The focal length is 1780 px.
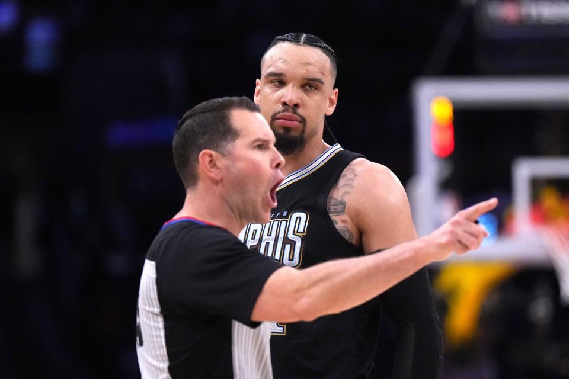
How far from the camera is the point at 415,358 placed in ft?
22.2

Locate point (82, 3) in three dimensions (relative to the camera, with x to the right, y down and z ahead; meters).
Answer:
(-3.53, -3.24, 31.02)

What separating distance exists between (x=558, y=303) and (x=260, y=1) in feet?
29.0

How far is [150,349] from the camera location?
5.62 meters

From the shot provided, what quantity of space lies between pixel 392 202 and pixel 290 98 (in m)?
0.64

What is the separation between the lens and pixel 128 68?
29484 millimetres

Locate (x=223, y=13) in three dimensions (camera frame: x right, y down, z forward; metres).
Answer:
(-1.10, -3.18, 32.06)

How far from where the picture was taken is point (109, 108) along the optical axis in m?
29.4

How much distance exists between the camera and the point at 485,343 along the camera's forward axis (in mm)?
21906

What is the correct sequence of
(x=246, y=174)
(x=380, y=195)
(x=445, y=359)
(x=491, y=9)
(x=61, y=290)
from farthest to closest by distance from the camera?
(x=61, y=290)
(x=445, y=359)
(x=491, y=9)
(x=380, y=195)
(x=246, y=174)

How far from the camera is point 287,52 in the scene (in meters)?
7.12

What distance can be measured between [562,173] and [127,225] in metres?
9.05

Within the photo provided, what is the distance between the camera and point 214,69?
3012cm

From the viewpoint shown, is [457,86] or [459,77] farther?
[459,77]

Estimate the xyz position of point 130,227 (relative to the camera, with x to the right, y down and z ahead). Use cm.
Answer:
(-233, 58, 2680)

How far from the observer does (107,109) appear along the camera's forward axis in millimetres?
29312

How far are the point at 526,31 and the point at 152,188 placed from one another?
40.2 ft

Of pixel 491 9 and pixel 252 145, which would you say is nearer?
pixel 252 145

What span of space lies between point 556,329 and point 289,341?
1936cm

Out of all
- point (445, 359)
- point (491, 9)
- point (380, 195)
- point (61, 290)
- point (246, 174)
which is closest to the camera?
point (246, 174)

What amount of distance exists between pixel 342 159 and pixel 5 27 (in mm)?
23591

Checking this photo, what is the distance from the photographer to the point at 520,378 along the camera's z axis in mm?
23531

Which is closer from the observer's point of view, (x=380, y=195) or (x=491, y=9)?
(x=380, y=195)
